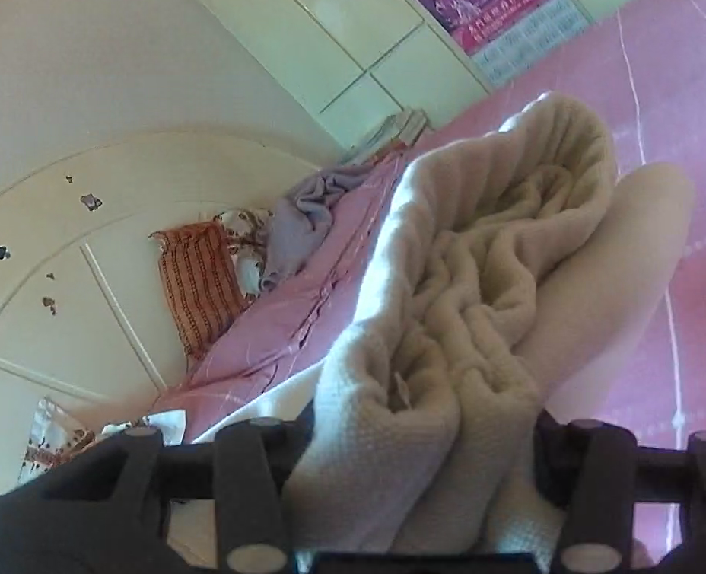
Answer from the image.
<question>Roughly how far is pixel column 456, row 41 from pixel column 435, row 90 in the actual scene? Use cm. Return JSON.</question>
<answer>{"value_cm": 20}</answer>
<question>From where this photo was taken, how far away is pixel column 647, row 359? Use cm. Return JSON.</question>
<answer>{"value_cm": 36}</answer>
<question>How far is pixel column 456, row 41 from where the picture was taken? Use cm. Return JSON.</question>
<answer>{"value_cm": 170}</answer>
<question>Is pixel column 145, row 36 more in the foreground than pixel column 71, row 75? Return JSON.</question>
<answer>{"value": false}</answer>
